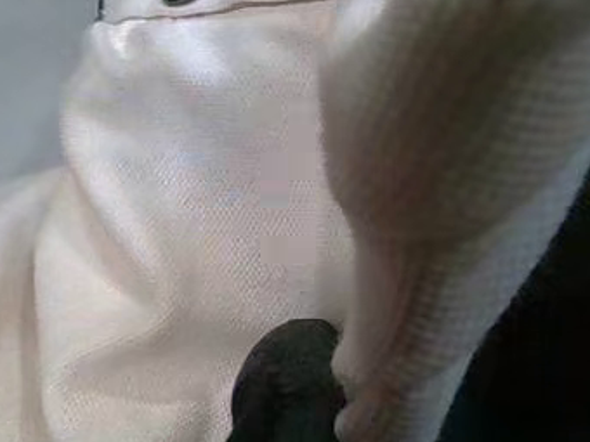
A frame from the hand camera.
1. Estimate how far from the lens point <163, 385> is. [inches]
I'd say 4.1 inches.
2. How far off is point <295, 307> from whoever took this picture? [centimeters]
10.0 centimeters.
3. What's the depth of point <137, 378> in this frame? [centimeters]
Close to 10.5 centimeters.
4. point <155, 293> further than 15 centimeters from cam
No.
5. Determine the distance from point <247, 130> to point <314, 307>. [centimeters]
About 3.0 centimeters apart.
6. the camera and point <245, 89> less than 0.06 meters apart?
No.
